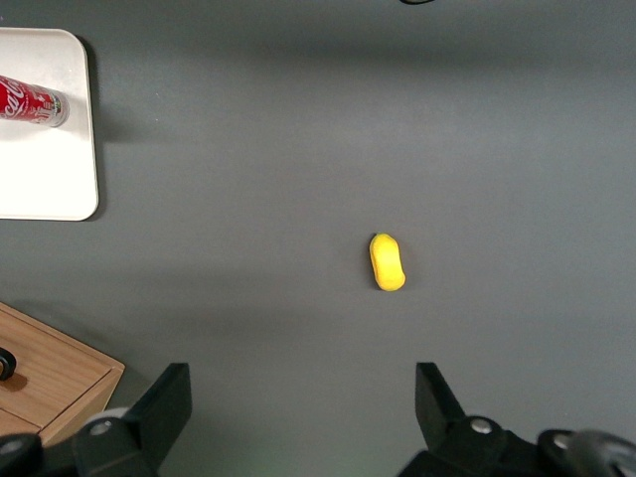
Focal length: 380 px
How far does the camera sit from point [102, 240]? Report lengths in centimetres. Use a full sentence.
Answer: Point [102, 240] has a depth from the camera of 59.0 cm.
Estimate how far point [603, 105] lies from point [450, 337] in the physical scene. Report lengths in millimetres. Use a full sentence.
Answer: Taking depth into account, point [450, 337] and point [603, 105] are 412 mm apart.
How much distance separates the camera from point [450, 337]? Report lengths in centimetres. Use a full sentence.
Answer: From the viewpoint of this photo, point [450, 337] is 61.7 cm away.
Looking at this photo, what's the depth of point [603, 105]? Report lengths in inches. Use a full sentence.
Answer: Point [603, 105] lies at roughly 21.7 in from the camera.
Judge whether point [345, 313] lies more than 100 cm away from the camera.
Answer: nope
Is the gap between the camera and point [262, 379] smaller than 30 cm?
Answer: nope
